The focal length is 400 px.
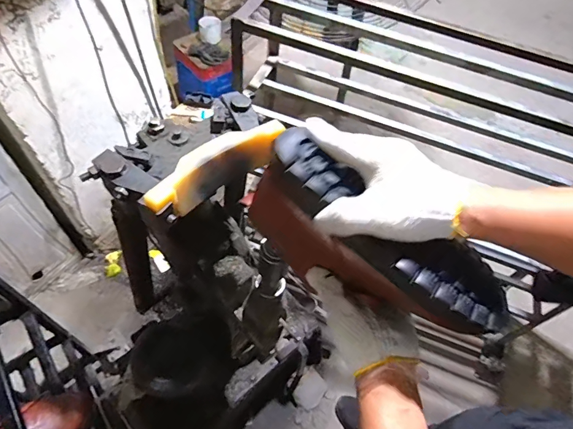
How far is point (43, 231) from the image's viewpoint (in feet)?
4.173

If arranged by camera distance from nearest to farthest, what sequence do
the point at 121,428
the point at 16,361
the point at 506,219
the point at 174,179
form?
the point at 506,219
the point at 174,179
the point at 16,361
the point at 121,428

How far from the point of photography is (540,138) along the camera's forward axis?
97.9cm

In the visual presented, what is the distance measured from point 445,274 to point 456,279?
0.84 inches

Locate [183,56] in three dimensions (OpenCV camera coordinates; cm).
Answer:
(-43.5, -67.1, 168.4)

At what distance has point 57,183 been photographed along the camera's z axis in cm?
115.5

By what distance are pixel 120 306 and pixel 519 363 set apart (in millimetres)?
1549

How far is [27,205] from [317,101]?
2.893 feet

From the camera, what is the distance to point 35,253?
50.92 inches

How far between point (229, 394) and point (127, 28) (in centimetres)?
104.3

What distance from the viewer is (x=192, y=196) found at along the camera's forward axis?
498 millimetres

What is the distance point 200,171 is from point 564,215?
386mm

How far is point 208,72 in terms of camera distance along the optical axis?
170.3 cm

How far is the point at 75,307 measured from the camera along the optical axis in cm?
140.3

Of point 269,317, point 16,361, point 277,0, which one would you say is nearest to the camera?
point 269,317

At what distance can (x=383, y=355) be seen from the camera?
0.400 meters

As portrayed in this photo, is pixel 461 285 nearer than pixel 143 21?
Yes

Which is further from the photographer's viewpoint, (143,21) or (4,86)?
(143,21)

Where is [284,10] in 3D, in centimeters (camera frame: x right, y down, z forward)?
(-0.5, -43.5, 84.5)

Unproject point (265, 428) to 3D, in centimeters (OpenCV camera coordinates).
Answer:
(-6.6, 69.3, 128.5)

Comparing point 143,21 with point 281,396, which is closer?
point 143,21

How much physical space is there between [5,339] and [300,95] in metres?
1.254

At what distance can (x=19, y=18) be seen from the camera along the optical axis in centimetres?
84.0
